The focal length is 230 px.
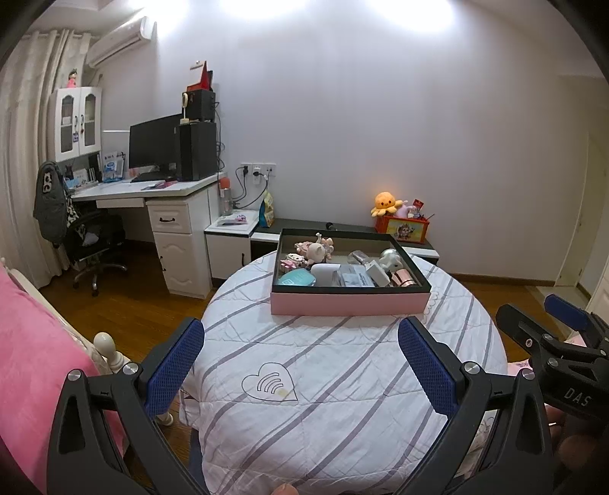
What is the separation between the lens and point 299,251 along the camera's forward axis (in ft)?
1.746

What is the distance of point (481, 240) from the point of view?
1.556 m

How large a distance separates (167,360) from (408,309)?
1.318 feet

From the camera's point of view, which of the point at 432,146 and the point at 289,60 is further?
the point at 432,146

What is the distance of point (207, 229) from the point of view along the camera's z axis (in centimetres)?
138.0

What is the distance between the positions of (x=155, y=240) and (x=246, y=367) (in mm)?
1289

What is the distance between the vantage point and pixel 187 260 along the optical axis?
1312 millimetres

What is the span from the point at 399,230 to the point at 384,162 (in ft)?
1.565

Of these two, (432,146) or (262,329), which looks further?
(432,146)

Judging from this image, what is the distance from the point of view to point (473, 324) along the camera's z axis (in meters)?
0.344

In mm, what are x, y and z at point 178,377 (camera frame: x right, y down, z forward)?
(-49, 52, 76)

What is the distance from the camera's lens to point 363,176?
58.78 inches

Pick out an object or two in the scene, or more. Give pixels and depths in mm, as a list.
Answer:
- flat packet (356, 280): 420 mm
- teal oval case (295, 277): 416 mm
- white cylinder (323, 273): 424 mm
- plush octopus (385, 201): 1389 mm
- white block (378, 272): 432 mm
- orange crate (404, 229): 1401 mm

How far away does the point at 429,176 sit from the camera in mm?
1424

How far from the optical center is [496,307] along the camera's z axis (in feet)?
4.581

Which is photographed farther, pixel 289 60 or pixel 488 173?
pixel 488 173

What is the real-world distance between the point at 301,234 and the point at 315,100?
3.928 feet

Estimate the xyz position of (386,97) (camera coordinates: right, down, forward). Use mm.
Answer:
(577, -1013, 1230)
